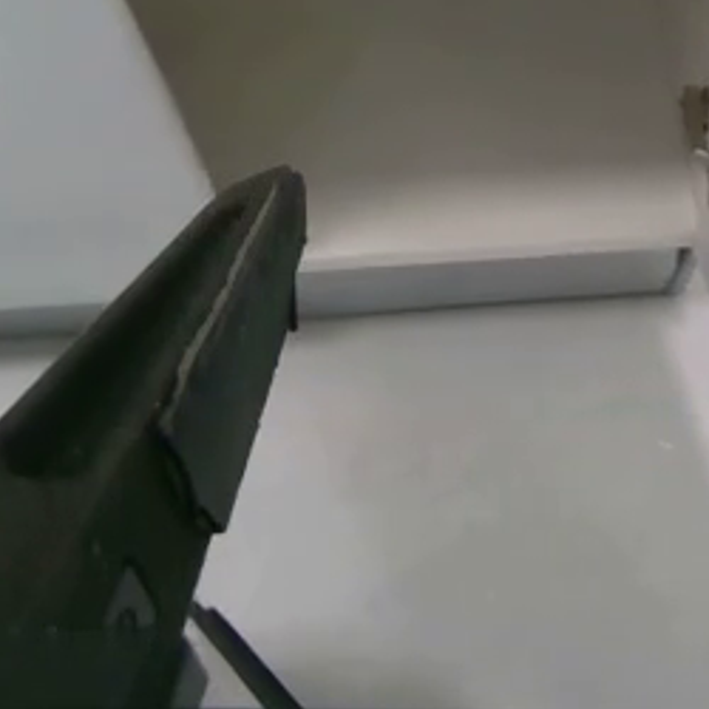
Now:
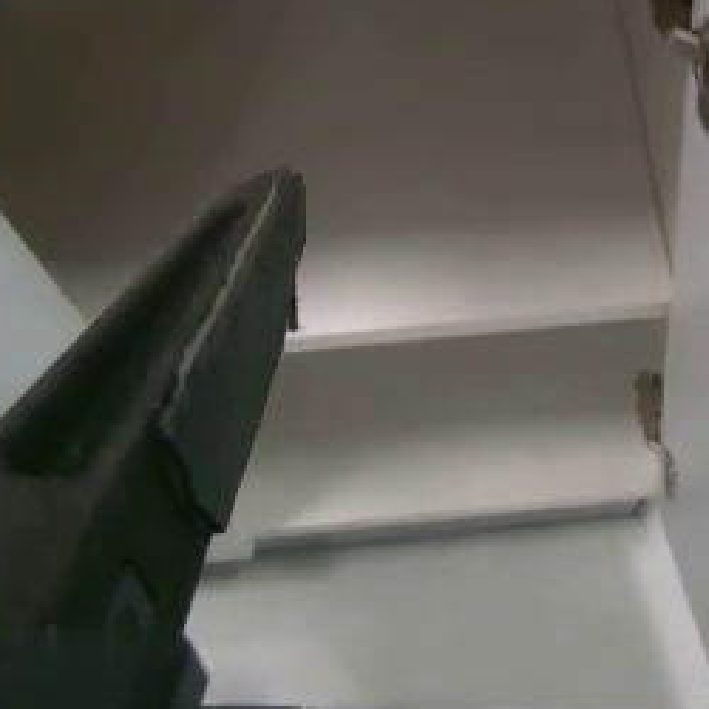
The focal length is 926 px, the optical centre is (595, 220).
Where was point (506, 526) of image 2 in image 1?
[535, 298]
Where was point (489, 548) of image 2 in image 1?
[516, 320]
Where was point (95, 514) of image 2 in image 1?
on the gripper
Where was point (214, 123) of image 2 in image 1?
out of view
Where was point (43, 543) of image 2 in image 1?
on the gripper
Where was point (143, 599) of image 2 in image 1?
on the gripper
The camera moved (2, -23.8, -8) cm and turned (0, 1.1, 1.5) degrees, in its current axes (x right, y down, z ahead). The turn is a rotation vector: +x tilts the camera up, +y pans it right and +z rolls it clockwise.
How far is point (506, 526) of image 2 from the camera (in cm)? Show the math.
Same point in image 1: (535, 298)
Lens distortion: small
Without the rotation = (535, 298) rotated by (0, -1.1, -1.5) degrees = (519, 300)
Disparity in y = 300 - 526 = -226 px
Pixels from centre = 300 - 220 = 80 px
Depth = (focal length * move down - pixels from centre * move ahead) / disparity = (926 * (-23.8) - 80 * (-8)) / (-226) = (-22038.8 - (-640)) / (-226) = -21398.8 / (-226) = 94.7 cm
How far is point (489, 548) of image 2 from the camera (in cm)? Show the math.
Same point in image 1: (516, 320)
Lens distortion: small
Without the rotation = (516, 320) rotated by (0, -1.1, -1.5) degrees = (501, 322)
Disparity in y = 322 - 548 = -226 px
Pixels from centre = 322 - 220 = 102 px
Depth = (focal length * move down - pixels from centre * move ahead) / disparity = (926 * (-23.8) - 102 * (-8)) / (-226) = (-22038.8 - (-816)) / (-226) = -21222.8 / (-226) = 93.9 cm
